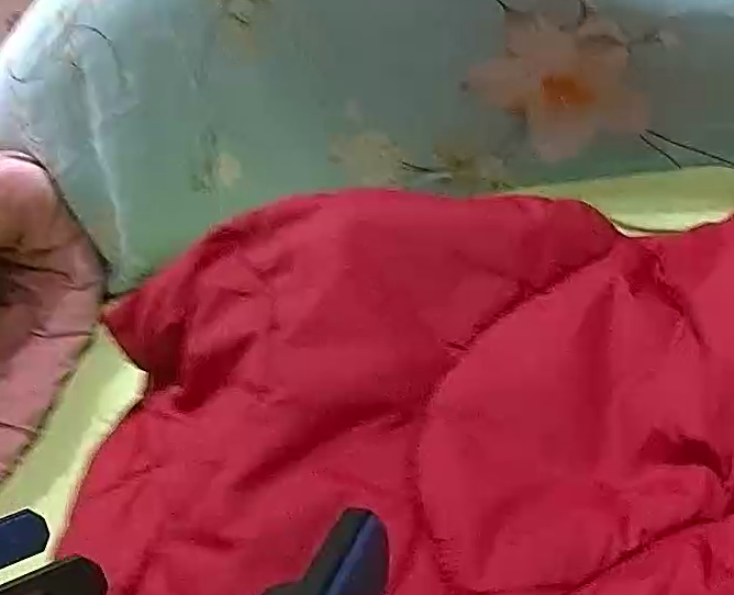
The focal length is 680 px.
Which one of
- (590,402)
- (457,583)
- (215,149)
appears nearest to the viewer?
(457,583)

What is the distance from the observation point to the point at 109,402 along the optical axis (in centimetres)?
61.5

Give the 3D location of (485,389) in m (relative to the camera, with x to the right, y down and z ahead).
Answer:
(0.035, 0.027, 0.199)

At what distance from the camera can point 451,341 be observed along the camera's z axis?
21.7 centimetres

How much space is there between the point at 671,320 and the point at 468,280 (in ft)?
0.229

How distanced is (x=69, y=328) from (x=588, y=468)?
0.691 m

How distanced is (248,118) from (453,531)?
15.70 inches

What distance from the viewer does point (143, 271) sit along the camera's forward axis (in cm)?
69.0

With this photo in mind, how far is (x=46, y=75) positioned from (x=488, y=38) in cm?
46.7

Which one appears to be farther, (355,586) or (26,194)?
(26,194)

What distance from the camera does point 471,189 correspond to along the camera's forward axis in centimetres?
45.2

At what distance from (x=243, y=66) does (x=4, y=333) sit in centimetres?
44.8

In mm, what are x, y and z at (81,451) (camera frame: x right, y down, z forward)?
(-278, 135, 590)

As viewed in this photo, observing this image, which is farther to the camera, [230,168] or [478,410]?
[230,168]

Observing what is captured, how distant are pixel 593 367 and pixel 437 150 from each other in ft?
0.928

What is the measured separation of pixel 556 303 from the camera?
0.211 metres

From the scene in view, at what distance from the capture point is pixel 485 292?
0.224m

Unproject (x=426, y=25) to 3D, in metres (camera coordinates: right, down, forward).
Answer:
(0.028, -0.163, 0.384)

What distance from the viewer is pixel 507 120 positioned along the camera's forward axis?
40.3 cm

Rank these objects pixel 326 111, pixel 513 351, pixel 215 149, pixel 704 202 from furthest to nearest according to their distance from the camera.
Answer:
1. pixel 215 149
2. pixel 326 111
3. pixel 704 202
4. pixel 513 351

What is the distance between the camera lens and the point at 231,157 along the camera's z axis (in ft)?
1.748

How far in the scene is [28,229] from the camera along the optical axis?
673mm

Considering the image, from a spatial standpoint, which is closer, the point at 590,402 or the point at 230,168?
the point at 590,402
